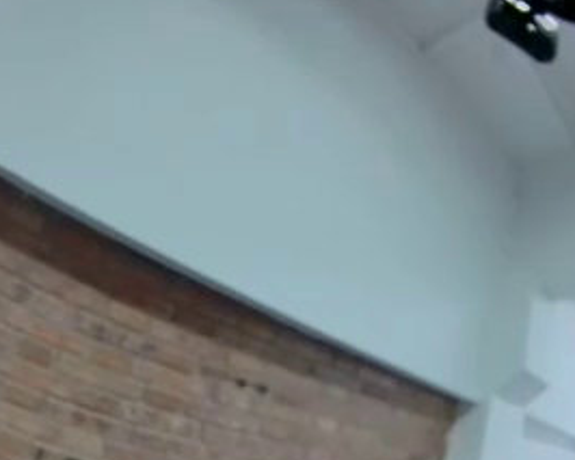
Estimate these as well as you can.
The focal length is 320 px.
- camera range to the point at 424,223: 1.30 m.
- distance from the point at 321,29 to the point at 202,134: 0.74 m.
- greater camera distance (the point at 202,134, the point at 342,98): The point at 342,98.
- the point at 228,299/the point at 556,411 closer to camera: The point at 228,299.
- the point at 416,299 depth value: 1.16 m.
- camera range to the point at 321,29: 1.30 m.
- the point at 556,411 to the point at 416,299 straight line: 1.76 m.
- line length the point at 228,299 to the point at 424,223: 0.84 m.
